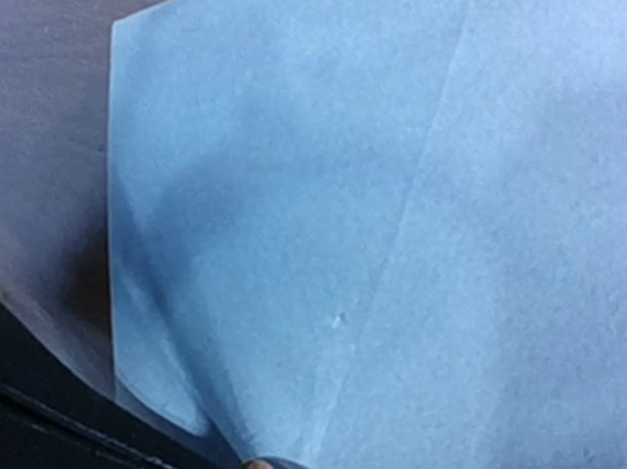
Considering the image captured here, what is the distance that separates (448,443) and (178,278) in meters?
0.063

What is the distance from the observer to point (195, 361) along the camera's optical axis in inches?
4.59

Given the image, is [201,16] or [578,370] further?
[201,16]

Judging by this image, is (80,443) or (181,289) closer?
(80,443)

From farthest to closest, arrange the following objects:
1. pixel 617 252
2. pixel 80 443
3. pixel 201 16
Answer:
pixel 201 16 > pixel 80 443 > pixel 617 252

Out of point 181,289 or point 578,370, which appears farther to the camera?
point 181,289

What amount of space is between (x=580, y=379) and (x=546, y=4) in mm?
50

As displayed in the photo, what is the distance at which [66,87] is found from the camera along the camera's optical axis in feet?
0.474

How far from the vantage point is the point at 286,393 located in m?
0.102

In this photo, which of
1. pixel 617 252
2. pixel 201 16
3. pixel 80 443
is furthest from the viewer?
pixel 201 16

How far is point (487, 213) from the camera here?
0.262ft

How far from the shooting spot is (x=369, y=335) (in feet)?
0.302

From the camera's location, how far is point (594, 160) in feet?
0.233

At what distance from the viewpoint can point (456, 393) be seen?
0.083 metres

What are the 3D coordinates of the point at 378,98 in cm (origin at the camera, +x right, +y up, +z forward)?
(1.0, 2.1, 9.0)

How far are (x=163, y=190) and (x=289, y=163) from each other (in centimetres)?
3.4

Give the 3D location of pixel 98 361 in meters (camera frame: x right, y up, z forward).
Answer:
(-0.053, -0.031, 0.139)

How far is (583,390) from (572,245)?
0.063 ft

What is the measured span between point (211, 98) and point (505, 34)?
5.7cm

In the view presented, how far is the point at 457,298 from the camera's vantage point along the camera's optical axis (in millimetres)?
83

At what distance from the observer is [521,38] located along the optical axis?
0.249ft

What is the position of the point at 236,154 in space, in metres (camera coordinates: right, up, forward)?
(-0.014, 0.014, 0.108)

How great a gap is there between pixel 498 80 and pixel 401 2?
0.020m
